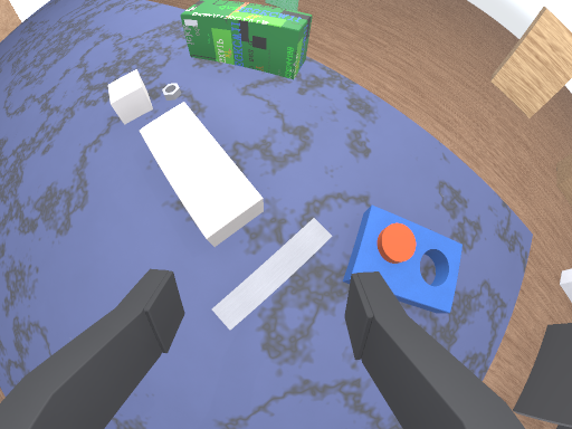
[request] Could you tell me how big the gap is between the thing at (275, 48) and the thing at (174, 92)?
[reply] approx. 2.0 inches
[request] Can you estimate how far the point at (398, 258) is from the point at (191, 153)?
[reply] approx. 6.1 inches
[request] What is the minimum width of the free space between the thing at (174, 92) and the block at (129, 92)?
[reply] approx. 0.6 inches
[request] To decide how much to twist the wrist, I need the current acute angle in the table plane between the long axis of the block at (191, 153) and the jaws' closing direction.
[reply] approx. 51°
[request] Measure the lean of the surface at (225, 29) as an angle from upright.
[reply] approx. 0°
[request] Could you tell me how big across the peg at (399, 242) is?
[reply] approx. 1.0 inches
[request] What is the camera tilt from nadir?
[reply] approx. 19°
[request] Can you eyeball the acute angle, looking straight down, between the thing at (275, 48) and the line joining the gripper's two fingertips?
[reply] approx. 21°
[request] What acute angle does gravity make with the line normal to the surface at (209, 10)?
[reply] approx. 2°
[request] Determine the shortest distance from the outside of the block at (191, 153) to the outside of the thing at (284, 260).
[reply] approx. 1.1 inches
